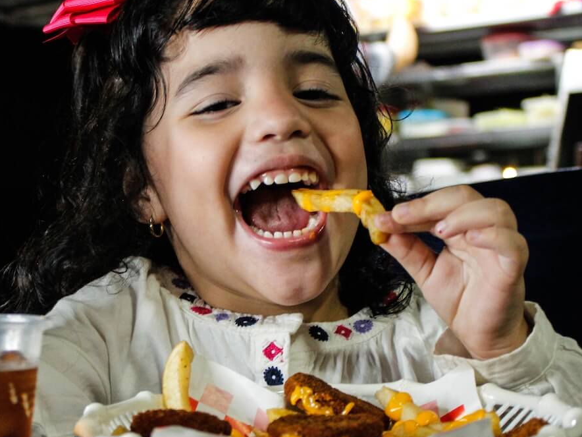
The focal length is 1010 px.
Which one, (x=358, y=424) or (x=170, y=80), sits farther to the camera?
(x=170, y=80)

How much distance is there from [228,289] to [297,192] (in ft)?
0.79

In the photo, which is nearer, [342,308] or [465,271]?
[465,271]

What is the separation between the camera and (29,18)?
5.41 meters

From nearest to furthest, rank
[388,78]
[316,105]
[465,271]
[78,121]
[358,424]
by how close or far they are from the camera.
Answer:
[358,424], [465,271], [316,105], [78,121], [388,78]

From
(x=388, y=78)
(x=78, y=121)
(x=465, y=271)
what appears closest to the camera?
(x=465, y=271)

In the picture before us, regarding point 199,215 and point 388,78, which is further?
point 388,78

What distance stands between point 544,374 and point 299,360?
1.10 feet

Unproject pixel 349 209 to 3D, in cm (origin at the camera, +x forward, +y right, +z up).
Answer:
(114, 7, 1)

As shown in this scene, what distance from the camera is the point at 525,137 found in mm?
4494

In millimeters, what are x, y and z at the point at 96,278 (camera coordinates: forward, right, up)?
(1527, -297, -91)

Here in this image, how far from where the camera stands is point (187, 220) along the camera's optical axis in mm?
1359

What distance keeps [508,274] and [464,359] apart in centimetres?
12

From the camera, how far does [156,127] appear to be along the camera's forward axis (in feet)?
4.67

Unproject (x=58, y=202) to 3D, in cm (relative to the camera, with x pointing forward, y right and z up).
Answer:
(170, -39, 3)

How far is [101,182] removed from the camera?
5.10 feet

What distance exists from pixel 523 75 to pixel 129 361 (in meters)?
3.58

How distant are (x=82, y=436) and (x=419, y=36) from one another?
13.2 feet

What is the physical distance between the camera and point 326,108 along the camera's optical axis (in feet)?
4.43

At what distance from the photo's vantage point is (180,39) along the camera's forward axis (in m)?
1.39

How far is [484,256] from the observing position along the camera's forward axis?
1.08 metres

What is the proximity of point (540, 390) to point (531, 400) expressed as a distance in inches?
7.9

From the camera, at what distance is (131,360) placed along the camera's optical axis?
134 cm
